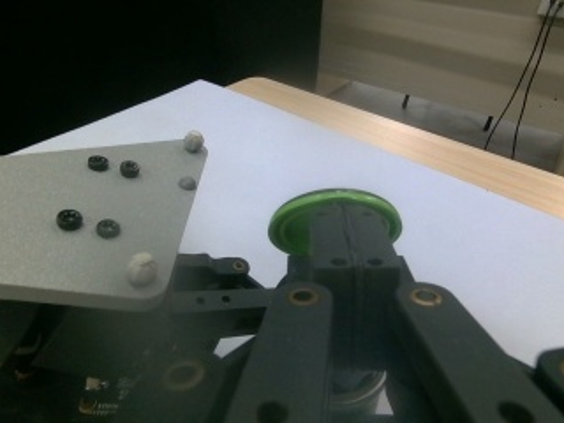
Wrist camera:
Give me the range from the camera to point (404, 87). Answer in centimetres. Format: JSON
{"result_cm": 145.1}
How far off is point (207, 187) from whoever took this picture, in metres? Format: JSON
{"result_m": 0.345}
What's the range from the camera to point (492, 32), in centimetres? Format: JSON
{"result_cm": 116.9}
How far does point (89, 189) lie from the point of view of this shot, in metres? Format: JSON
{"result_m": 0.086}
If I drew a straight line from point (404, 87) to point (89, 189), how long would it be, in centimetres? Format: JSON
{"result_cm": 153.6}
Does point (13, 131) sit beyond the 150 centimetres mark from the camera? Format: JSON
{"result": false}
